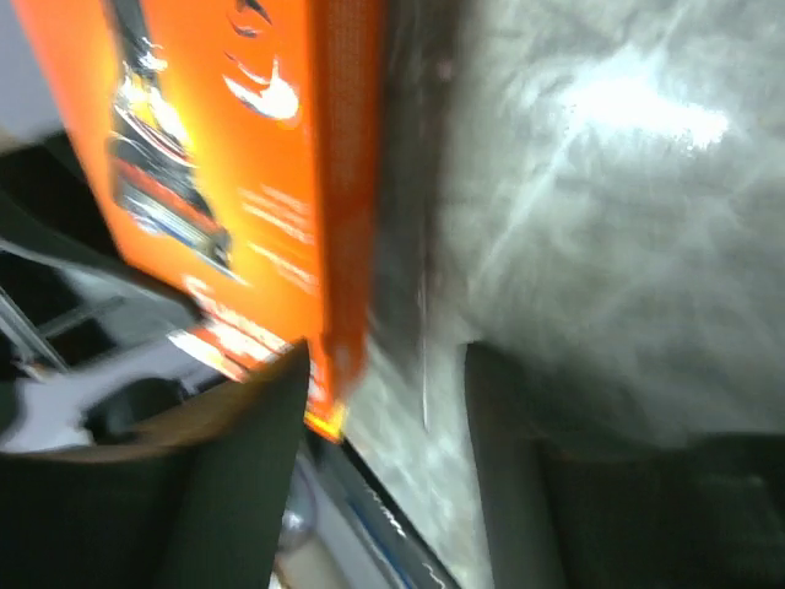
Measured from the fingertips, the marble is 7.8 centimetres away.
